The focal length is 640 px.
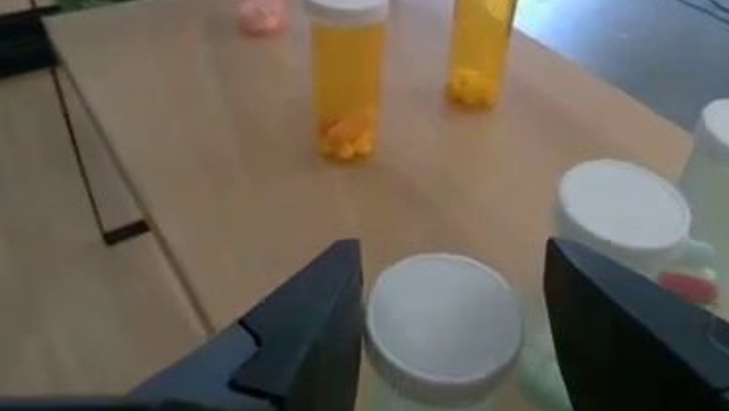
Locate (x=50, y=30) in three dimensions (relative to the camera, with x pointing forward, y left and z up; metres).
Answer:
(0.290, 0.142, 0.080)

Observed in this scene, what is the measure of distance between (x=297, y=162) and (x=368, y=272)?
0.184 ft

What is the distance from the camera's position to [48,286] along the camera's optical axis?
0.372 m

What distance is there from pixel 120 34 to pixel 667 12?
8.906ft

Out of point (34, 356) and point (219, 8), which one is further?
point (34, 356)

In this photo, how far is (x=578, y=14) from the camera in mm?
2478

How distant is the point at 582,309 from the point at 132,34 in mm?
259

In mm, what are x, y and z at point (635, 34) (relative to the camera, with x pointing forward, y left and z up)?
(2357, -1055, 663)

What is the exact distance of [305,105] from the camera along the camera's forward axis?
253 mm

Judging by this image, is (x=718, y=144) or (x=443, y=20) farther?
(x=443, y=20)

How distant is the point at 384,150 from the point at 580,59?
219.1cm

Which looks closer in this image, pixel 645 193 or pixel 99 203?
pixel 645 193

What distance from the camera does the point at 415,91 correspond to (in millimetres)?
263

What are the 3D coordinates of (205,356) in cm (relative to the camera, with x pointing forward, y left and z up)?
(6.9, 1.6, -1.6)

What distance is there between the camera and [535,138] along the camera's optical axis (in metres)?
0.242

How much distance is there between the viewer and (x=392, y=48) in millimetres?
289

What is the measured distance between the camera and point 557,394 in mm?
156

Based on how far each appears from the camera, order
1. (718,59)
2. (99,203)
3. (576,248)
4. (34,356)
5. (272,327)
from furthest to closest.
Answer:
(718,59)
(99,203)
(34,356)
(576,248)
(272,327)

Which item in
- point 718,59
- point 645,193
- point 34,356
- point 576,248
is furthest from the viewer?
point 718,59

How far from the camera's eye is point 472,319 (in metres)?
0.102

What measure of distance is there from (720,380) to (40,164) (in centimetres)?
46.8

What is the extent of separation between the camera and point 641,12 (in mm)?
2506

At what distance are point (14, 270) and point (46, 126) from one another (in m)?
0.143
